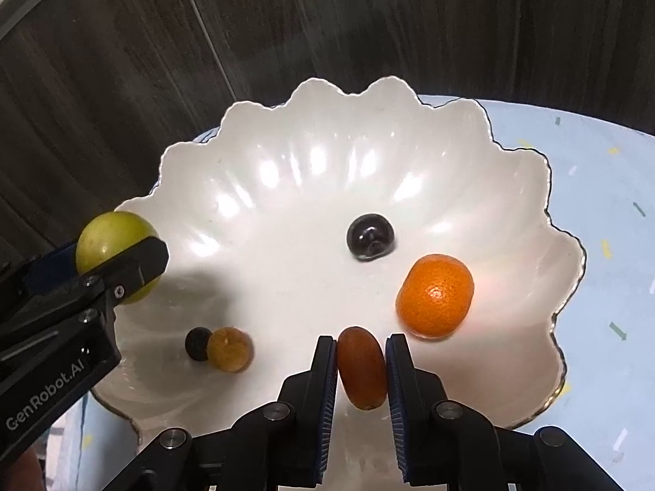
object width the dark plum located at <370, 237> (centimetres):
2.9
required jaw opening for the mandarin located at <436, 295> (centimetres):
3.7
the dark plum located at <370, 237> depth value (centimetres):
20.7
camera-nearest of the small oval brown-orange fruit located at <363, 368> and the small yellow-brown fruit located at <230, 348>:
small oval brown-orange fruit
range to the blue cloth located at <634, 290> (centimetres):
18.2
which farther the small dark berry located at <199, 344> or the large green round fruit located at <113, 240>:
small dark berry
